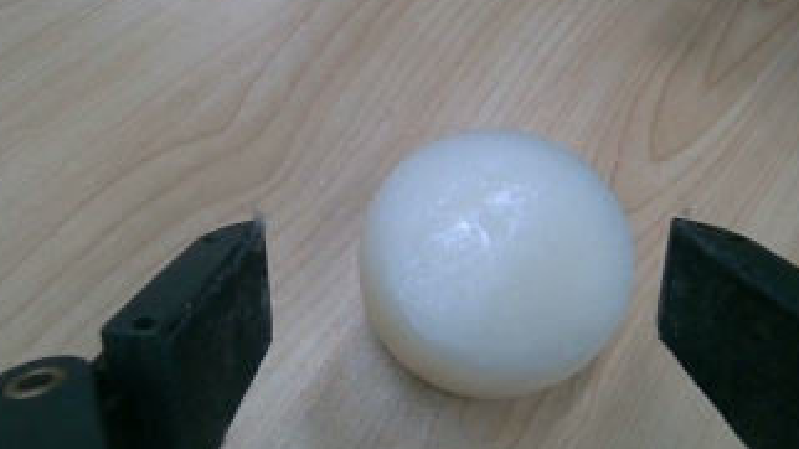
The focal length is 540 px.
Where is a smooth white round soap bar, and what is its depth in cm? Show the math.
Pixel: (497, 261)
Edge pixels: (361, 264), (633, 264)
Size in pixels = 633 − 361 = 272 px
Physical size ≈ 6.3 cm
Depth = focal length × physical size / size in pixels = 540 × 6.3 / 272 = 12.5 cm
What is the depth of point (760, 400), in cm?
7.5
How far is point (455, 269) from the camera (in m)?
0.12
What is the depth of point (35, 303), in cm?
15.2
